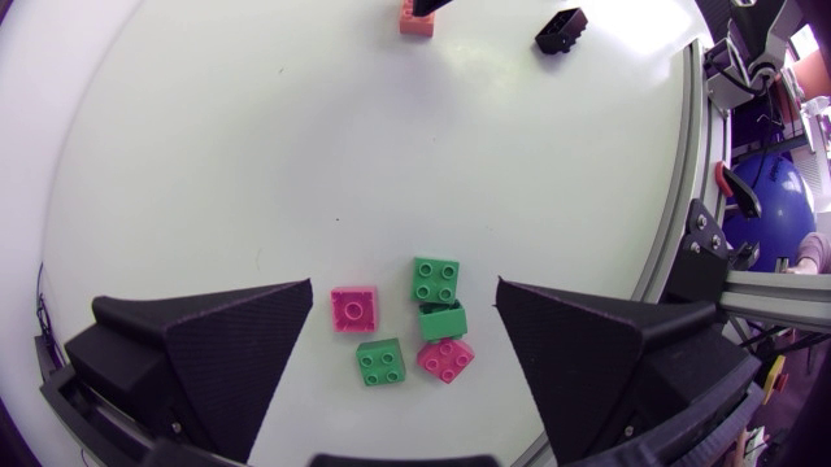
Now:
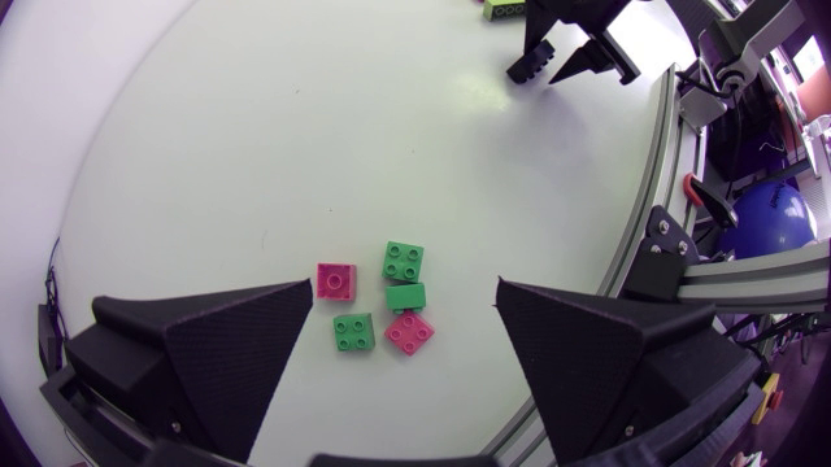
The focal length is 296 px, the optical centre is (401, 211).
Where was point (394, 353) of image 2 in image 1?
[429, 383]
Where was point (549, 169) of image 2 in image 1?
[586, 157]
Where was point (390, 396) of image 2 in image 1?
[425, 420]
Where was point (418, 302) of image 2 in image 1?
[458, 330]
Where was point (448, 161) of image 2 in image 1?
[476, 152]
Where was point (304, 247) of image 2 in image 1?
[313, 265]
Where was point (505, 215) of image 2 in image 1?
[544, 215]
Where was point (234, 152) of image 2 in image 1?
[210, 156]
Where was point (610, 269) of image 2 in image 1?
[646, 264]
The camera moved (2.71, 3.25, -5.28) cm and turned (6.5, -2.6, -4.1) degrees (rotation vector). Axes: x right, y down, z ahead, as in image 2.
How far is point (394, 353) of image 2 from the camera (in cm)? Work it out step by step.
In image 1: (429, 383)
Lens distortion: too large to triangulate
Depth ≈ 25.0 cm
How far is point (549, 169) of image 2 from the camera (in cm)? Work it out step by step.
In image 1: (586, 157)
Lens distortion: too large to triangulate
Depth ≈ 27.4 cm
